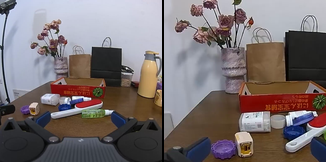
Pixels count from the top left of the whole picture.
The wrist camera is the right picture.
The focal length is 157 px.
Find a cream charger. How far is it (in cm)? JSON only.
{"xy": [243, 144], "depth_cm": 30.8}
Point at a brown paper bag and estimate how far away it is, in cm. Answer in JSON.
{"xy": [265, 62], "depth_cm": 81.2}
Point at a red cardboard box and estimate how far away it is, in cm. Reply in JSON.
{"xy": [284, 103], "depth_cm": 53.5}
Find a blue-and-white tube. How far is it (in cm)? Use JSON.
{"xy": [300, 117], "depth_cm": 43.8}
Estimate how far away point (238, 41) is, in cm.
84.0
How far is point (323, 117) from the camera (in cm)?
43.2
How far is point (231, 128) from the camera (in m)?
0.446
